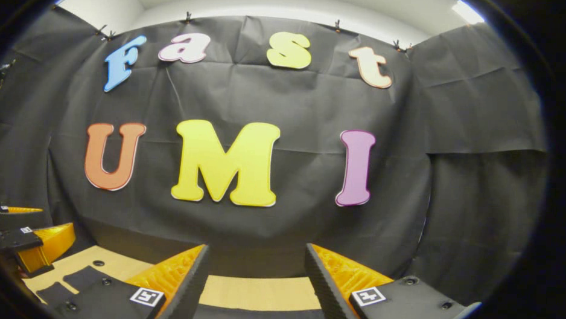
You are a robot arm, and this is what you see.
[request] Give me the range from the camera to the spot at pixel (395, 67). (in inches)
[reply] About 38.6in.
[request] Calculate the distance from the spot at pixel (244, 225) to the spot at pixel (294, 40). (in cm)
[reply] Close to 110.8cm.
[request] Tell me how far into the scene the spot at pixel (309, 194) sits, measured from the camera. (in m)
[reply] Approximately 0.714m.
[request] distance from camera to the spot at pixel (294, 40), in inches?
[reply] 36.5in, roughly.
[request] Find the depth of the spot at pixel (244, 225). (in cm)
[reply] Approximately 65.0cm.
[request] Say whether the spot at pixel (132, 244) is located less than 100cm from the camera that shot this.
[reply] Yes.
